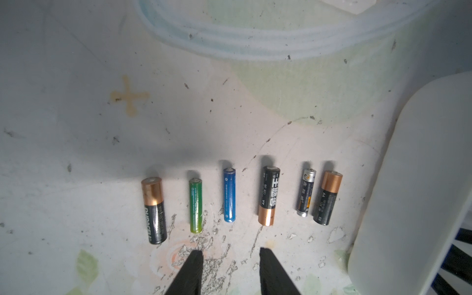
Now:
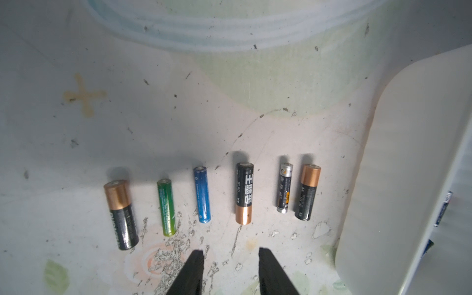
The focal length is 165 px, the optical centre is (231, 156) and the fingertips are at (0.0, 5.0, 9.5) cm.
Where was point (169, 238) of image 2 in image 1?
[194, 235]
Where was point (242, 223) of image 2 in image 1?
[265, 224]
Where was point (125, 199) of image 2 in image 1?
[159, 196]
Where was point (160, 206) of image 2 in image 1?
[189, 204]
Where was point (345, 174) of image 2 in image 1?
[362, 182]
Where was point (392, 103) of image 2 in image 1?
[415, 116]
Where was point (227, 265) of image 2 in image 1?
[245, 264]
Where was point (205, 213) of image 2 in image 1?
[231, 213]
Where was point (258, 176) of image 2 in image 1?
[282, 180]
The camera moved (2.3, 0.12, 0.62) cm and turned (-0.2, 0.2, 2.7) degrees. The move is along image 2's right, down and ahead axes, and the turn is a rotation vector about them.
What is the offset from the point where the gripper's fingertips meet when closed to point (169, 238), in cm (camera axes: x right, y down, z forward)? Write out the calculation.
Match in image 1: (194, 235)
Lens distortion: small
With the camera's turn undone = (194, 235) rotated by (0.2, -0.2, -2.7) degrees = (197, 236)
Parallax in x = 197 - 169 = 28 px
Pixels from centre = 197 - 231 = -34 px
Depth = (focal length · move right - pixels from centre · move ahead) / parallax = (165 · 2.3 - (-34) · 0.62) / 28 = (379.5 - (-21.08)) / 28 = 400.58 / 28 = 14.3 cm
Right of the camera ≈ -5.3 cm
Down from the camera ≈ 6.6 cm
Offset = (right, down, depth) - fingertips = (-5.3, 6.6, 14.3) - (0.0, 5.0, 9.5) = (-5.3, 1.6, 4.8) cm
Between the fingers? no
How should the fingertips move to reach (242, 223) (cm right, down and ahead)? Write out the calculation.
Match in image 1: (265, 224)
Lens distortion: small
With the camera's turn undone = (265, 224) rotated by (0.2, -0.2, -2.7) degrees = (267, 222)
Parallax in x = 267 - 242 = 25 px
Pixels from centre = 267 - 231 = 36 px
Depth = (focal length · move right - pixels from centre · move ahead) / parallax = (165 · 2.3 - 36 · 0.62) / 25 = (379.5 - 22.32) / 25 = 357.18 / 25 = 14.3 cm
Right of the camera ≈ 1.0 cm
Down from the camera ≈ 5.4 cm
Offset = (right, down, depth) - fingertips = (1.0, 5.4, 14.3) - (0.0, 5.0, 9.5) = (1.0, 0.4, 4.8) cm
Between the fingers? no
